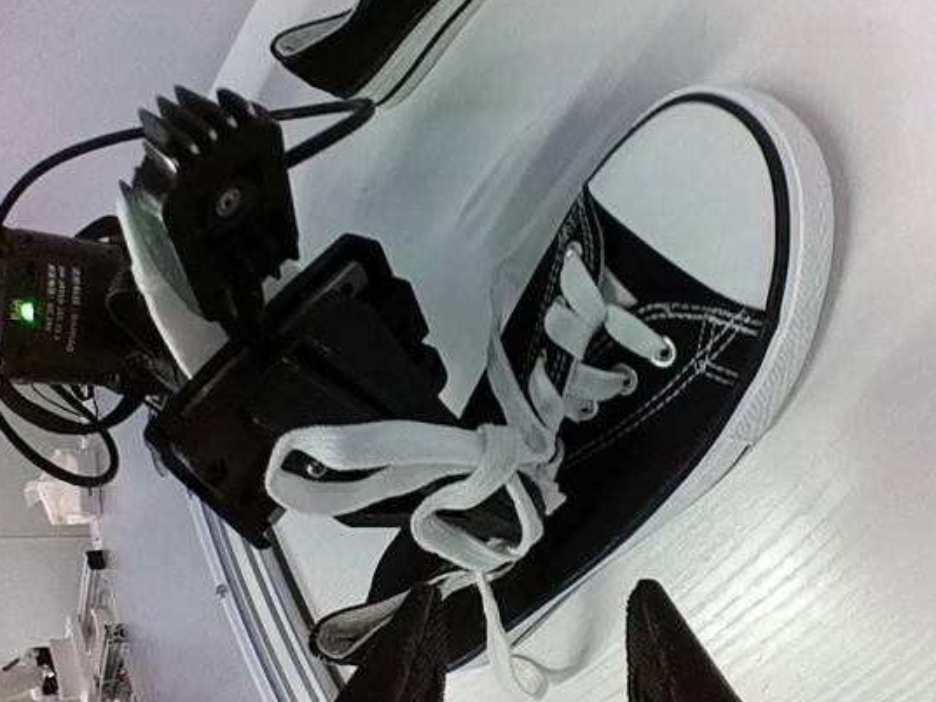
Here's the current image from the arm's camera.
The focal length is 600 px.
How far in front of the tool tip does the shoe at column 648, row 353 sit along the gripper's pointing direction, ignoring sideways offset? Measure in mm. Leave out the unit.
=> 80
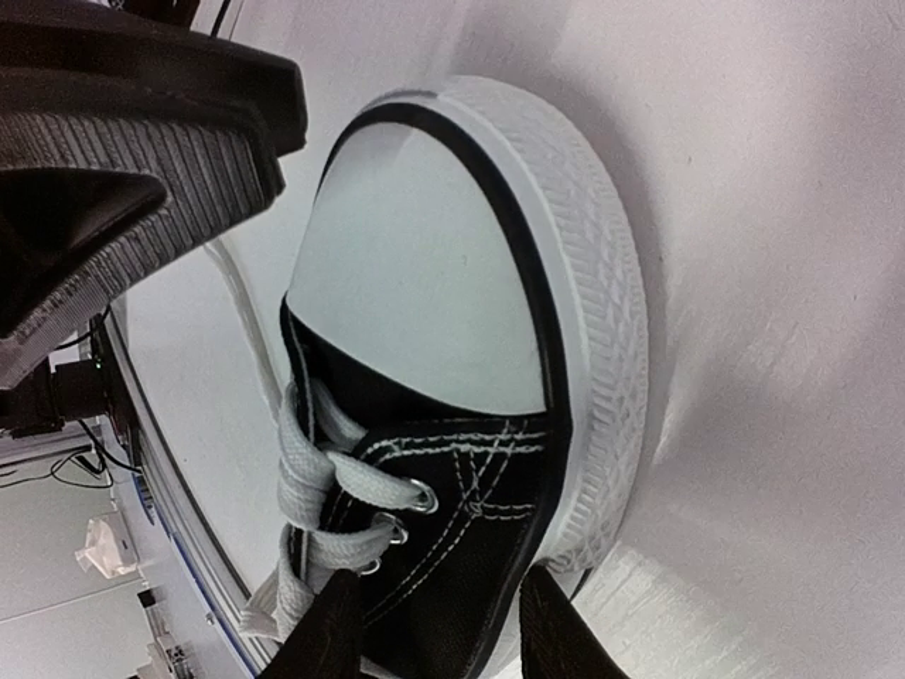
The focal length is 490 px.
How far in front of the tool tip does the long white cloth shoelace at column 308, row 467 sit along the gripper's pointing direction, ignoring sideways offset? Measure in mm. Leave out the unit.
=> 20
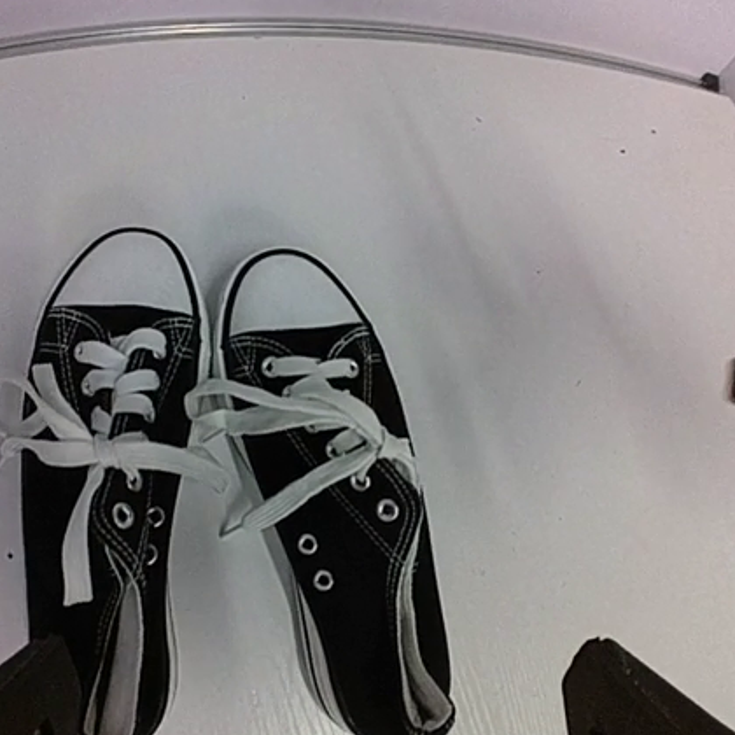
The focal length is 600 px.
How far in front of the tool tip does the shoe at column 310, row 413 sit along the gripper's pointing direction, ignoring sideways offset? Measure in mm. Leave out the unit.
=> 151
